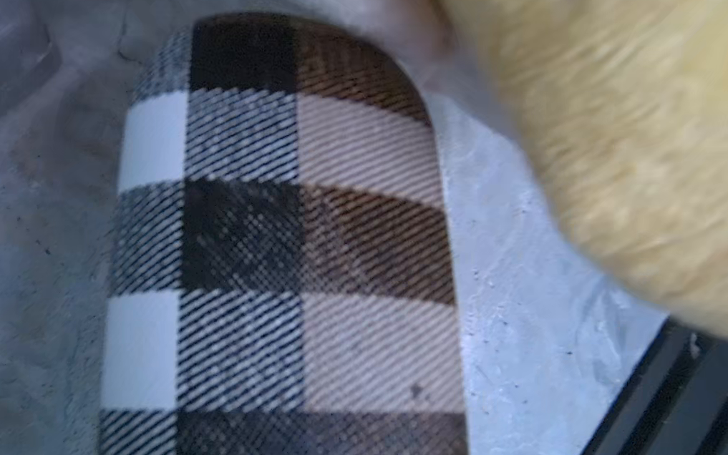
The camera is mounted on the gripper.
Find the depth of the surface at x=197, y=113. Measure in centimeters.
That's 8.0 centimeters.

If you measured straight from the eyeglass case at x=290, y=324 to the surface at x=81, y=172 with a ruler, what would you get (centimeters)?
Just about 13.0 centimeters.

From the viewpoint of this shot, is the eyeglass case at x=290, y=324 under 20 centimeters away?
yep

